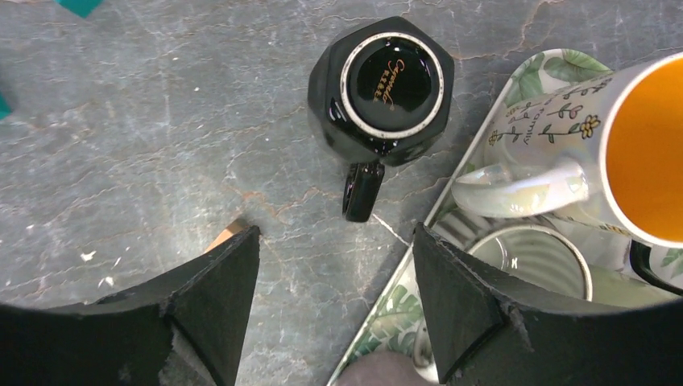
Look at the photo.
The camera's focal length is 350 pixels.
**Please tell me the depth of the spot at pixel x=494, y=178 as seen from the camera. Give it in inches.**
9.3 in

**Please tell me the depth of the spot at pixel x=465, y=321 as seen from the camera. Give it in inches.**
3.4 in

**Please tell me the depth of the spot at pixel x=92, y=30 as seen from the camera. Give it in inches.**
9.7 in

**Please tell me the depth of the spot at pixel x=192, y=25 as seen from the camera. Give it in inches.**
9.9 in

